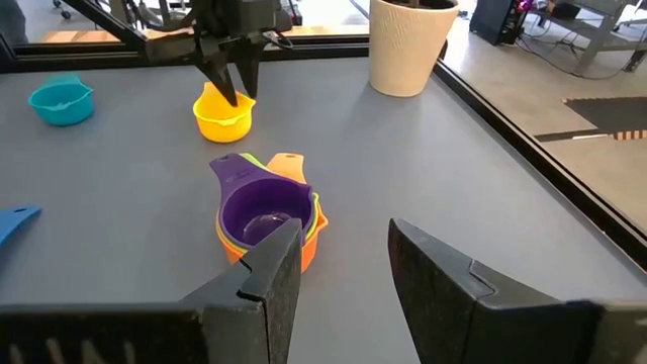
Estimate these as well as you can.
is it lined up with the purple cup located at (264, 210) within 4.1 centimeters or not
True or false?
False.

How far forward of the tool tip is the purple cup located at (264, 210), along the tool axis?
7.5 inches ahead.

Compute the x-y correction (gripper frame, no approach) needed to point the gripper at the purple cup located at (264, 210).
It's 2.6 inches left and 3.0 inches down.

